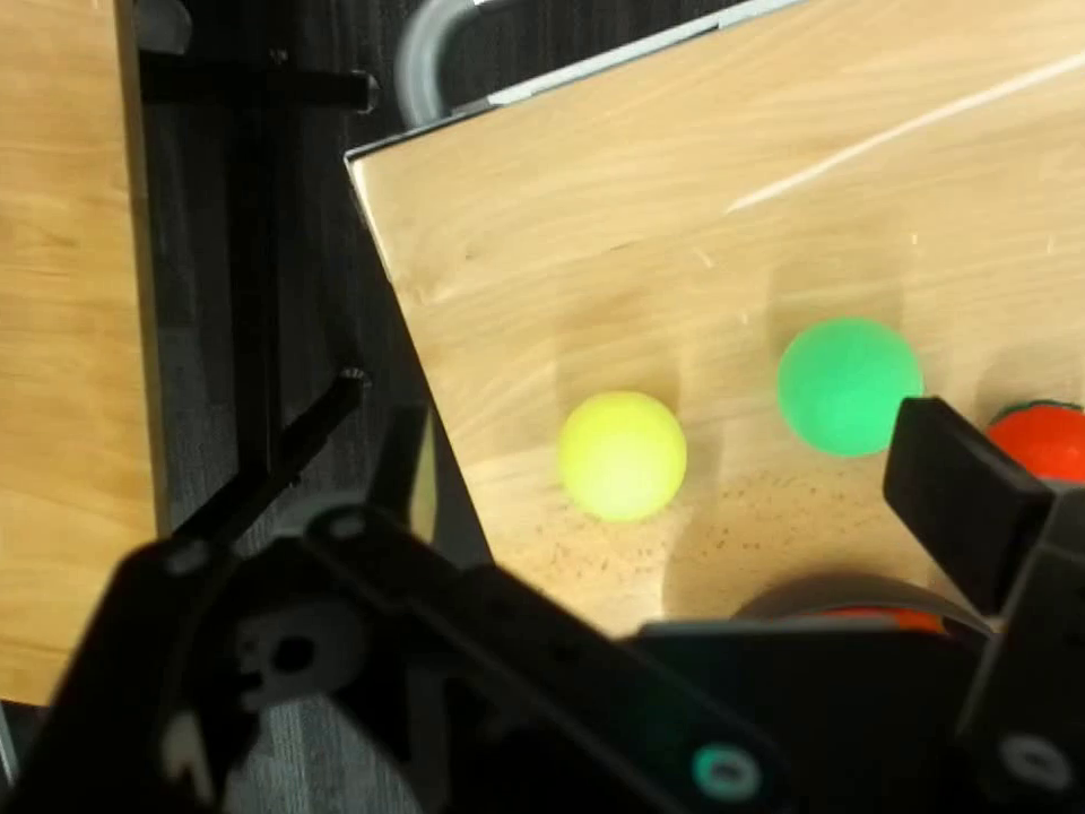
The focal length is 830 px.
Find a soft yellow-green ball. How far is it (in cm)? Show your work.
Position in the image: (621, 439)
Edges: (622, 391), (622, 520)
Apparent size = 520 - 391 = 129 px
Physical size ≈ 6.0 cm
Depth = focal length × physical size / apparent size = 830 × 6.0 / 129 = 38.6 cm
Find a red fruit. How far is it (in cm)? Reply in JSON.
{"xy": [1048, 433], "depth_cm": 36.9}
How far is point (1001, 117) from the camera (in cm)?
34.8
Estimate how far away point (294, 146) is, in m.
1.199
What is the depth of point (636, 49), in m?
0.364
